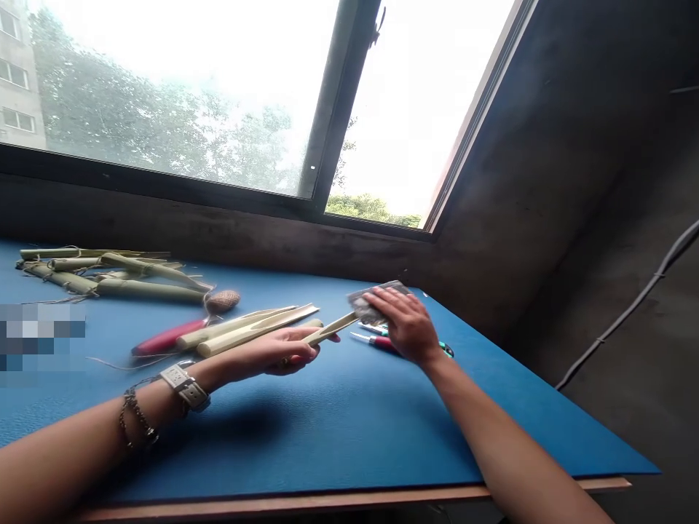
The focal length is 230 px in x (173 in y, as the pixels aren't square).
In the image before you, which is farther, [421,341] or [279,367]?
[421,341]

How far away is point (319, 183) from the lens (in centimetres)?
69.5

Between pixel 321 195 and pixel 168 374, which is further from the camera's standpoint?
pixel 321 195

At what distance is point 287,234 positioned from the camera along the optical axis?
0.723 metres

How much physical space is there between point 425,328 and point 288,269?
586mm

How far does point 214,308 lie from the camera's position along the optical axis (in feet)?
1.303

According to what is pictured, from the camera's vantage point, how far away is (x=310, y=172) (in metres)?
0.690

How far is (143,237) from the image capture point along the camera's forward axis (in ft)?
2.179

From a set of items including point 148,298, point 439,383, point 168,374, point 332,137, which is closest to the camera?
point 168,374

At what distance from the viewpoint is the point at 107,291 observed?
1.294ft

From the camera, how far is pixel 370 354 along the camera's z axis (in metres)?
0.377

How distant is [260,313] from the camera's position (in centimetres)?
41.9

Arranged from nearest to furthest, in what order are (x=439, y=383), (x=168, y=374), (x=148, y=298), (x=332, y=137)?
(x=168, y=374), (x=439, y=383), (x=148, y=298), (x=332, y=137)

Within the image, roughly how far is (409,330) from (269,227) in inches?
23.18

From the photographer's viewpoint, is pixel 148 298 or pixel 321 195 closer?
pixel 148 298

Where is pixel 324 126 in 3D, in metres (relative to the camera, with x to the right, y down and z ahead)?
(-0.071, -0.504, 0.637)

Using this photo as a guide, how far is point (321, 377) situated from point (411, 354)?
128mm

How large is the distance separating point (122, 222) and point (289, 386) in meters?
0.777

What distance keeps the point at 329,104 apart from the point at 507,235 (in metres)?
0.795

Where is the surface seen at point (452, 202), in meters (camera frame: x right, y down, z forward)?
(0.342, -0.264, 0.771)

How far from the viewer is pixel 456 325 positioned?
22.23 inches

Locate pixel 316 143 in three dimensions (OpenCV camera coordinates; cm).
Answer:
(-9.6, -45.3, 65.4)

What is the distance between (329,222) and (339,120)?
36.8 cm
